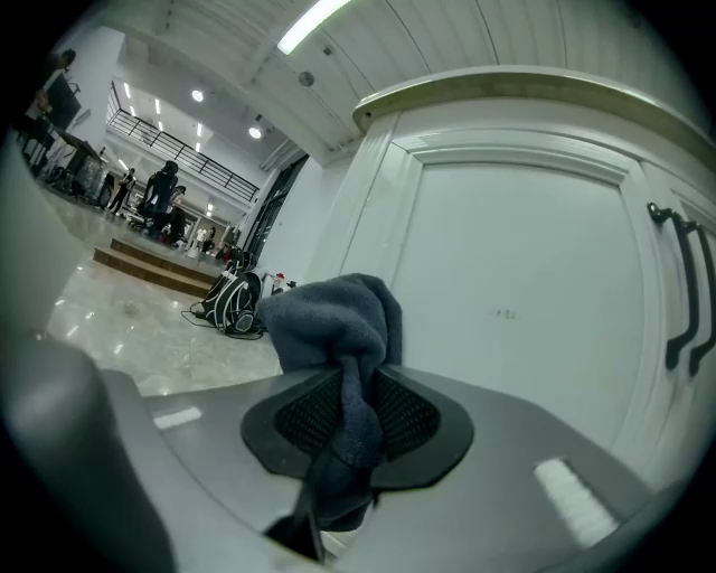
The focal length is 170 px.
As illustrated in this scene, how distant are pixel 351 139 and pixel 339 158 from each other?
384mm

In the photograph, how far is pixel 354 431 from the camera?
0.083 meters

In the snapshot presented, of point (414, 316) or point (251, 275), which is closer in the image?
point (414, 316)

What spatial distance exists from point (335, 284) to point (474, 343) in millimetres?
94

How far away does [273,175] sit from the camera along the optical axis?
14.316ft

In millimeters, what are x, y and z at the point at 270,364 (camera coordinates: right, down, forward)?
(-472, 427, 769)

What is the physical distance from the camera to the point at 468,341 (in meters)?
0.086

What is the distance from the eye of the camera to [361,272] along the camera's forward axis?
0.136 metres

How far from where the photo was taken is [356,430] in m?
0.084

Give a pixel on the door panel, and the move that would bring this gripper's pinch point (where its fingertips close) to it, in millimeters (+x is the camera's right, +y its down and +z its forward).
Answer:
(515, 302), offset (97, -41, -29)

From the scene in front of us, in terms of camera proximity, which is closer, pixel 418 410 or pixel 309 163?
pixel 418 410

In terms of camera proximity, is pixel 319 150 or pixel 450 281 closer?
pixel 450 281

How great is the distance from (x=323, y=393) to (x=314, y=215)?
2542 millimetres

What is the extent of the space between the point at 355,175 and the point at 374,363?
196mm

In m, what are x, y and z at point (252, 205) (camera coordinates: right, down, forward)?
(-3.508, -2.513, 4.630)

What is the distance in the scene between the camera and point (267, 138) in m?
3.709

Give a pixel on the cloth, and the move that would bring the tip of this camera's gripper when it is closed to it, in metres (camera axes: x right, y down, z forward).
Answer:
(335,320), offset (-0.008, -0.031, -0.011)

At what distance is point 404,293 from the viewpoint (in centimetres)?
11.6

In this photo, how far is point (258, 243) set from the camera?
152.86 inches
